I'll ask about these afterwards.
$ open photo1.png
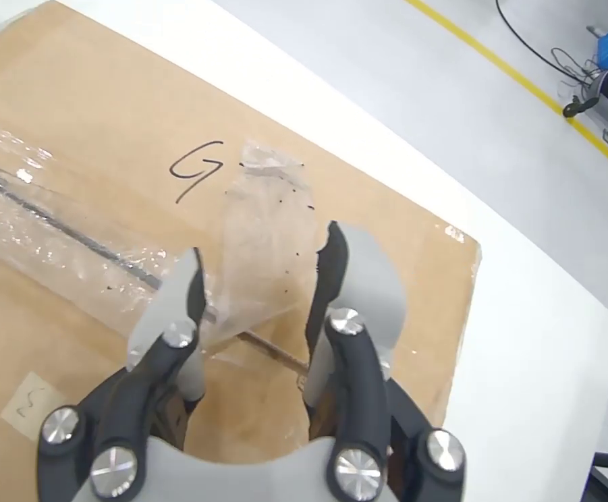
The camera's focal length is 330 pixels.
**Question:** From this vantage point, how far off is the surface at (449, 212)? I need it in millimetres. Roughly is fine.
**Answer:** 439 mm

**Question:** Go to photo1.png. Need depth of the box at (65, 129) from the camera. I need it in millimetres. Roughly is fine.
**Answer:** 147 mm

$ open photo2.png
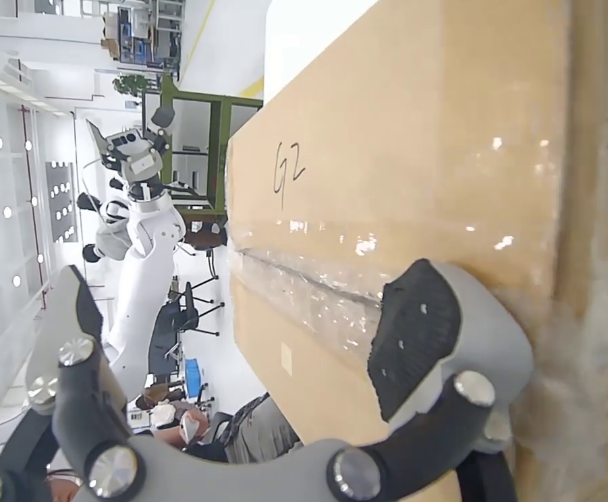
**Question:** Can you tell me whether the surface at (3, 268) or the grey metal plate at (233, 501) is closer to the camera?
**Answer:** The grey metal plate at (233, 501)

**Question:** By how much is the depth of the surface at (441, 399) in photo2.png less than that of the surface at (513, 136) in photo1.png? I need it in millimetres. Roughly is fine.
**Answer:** 1625 mm

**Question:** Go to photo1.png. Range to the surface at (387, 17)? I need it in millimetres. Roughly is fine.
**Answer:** 1728 mm

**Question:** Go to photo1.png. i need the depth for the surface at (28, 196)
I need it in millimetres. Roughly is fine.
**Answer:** 130 mm

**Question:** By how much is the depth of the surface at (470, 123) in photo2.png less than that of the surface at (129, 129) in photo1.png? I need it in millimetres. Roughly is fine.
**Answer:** 59 mm

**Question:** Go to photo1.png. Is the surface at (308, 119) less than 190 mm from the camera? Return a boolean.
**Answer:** False

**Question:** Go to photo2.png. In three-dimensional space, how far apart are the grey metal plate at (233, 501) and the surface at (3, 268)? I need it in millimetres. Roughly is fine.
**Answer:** 7083 mm

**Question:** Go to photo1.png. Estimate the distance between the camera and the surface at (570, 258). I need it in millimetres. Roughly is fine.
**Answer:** 1525 mm

